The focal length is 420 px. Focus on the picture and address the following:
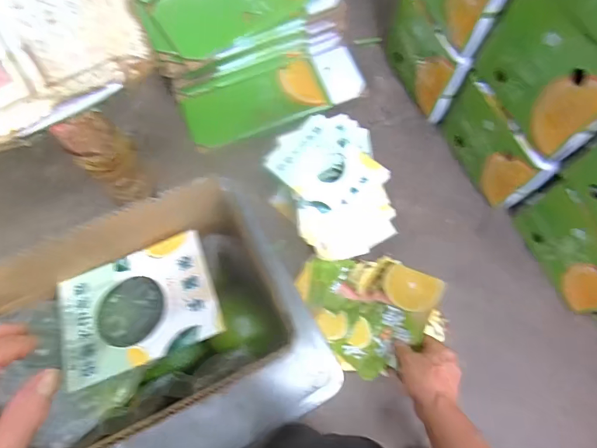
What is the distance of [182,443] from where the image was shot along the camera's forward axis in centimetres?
51.4

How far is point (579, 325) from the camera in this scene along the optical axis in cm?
63.5

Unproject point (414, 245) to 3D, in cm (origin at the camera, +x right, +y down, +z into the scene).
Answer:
(18.7, 3.5, 69.2)

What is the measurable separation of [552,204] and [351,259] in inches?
11.47

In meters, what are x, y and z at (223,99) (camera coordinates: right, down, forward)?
(-0.134, -0.221, 0.739)

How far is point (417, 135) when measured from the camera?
2.451 feet

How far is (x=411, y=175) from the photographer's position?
2.381 feet

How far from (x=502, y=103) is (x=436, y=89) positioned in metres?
0.126

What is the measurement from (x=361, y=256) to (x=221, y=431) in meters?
0.329

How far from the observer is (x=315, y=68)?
2.493ft

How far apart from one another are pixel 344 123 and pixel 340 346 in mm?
335

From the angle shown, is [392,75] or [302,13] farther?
[392,75]

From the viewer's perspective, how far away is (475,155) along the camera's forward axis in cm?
70.0

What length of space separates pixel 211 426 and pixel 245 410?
1.83 inches

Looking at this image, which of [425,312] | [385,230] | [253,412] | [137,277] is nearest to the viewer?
[137,277]

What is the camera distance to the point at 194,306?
0.372 meters

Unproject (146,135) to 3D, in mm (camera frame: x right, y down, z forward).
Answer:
(-275, -160, 749)

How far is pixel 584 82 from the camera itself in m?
0.455

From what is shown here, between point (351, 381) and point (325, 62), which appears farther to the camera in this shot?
point (325, 62)

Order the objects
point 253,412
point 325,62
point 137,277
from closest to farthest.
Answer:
point 137,277 < point 253,412 < point 325,62

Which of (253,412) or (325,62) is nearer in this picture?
(253,412)

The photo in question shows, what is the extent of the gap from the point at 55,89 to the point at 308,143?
34.1 centimetres

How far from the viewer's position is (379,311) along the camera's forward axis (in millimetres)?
631
